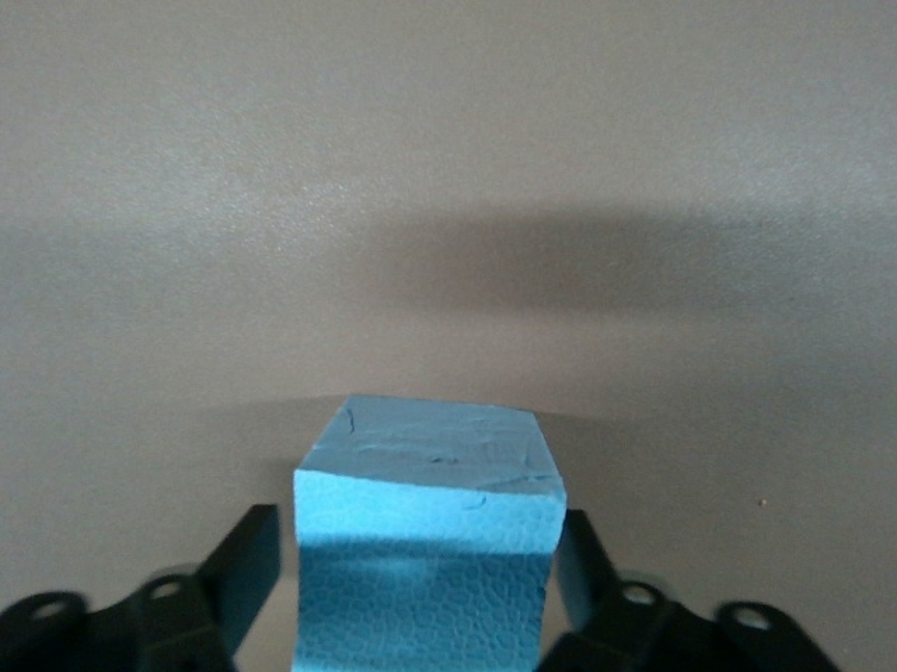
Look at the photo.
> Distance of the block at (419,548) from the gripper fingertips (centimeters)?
Looks like 5.2 centimeters.
